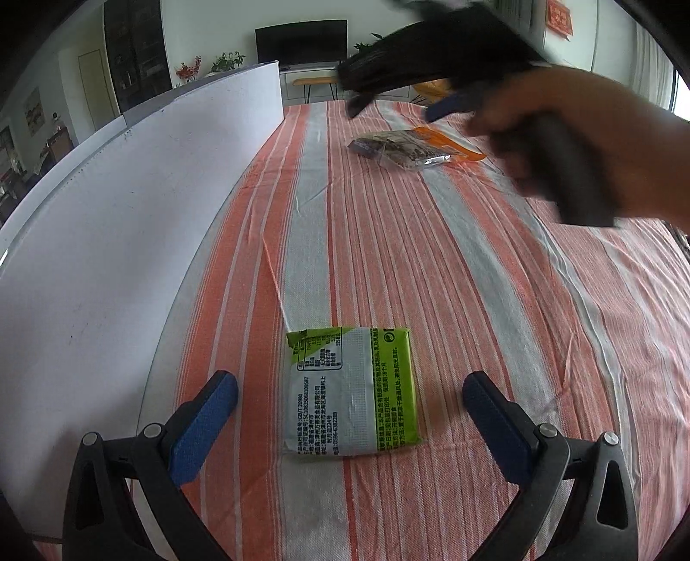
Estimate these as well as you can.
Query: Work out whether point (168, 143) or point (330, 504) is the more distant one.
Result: point (168, 143)
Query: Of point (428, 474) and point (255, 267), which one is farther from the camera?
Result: point (255, 267)
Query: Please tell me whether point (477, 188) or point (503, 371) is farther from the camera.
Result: point (477, 188)
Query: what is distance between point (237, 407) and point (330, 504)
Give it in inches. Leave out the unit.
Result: 2.4
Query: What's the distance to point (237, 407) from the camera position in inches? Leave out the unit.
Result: 4.2
